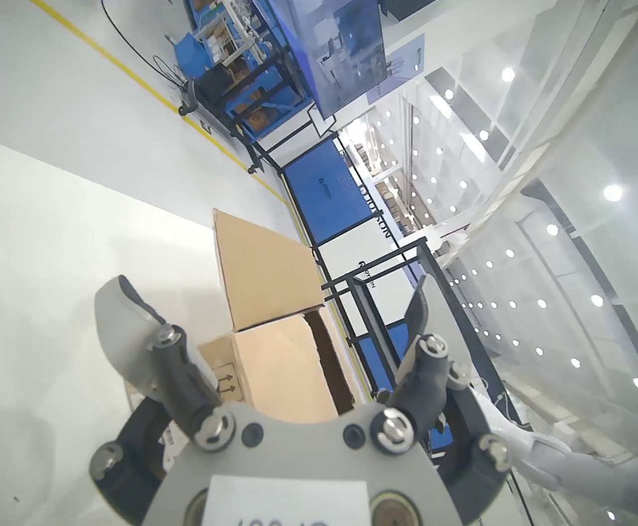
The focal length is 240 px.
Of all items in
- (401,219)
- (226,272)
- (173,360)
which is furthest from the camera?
(401,219)

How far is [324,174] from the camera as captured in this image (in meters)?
3.515

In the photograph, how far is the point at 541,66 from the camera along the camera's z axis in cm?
293.5

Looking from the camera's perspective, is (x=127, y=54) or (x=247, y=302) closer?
(x=247, y=302)

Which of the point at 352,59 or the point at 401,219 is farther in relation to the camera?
the point at 401,219

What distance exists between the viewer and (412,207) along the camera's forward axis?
495.7 centimetres

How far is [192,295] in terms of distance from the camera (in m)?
0.398

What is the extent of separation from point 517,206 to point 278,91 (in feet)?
15.521

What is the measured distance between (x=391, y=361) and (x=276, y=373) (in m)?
0.958

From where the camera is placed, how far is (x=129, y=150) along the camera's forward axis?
1271 mm

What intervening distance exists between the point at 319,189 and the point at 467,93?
2974 mm

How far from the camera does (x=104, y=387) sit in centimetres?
23.7

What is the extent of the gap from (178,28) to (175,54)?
84.7cm

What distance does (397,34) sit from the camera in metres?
2.535

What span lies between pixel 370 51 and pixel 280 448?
293.4 centimetres

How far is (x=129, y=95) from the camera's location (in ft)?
4.717

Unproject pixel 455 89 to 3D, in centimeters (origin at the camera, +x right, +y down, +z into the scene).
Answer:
(252.8, -298.0, 378.5)

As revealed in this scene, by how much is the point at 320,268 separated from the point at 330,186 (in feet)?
3.977

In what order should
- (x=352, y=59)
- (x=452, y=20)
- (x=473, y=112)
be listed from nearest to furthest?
(x=352, y=59) → (x=452, y=20) → (x=473, y=112)

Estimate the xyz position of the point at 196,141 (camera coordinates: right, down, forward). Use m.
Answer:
(-0.910, -1.051, 1.957)

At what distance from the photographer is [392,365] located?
101.4 centimetres

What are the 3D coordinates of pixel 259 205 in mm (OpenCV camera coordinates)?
(-491, -668, 2602)

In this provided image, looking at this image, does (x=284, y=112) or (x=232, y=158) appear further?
(x=284, y=112)
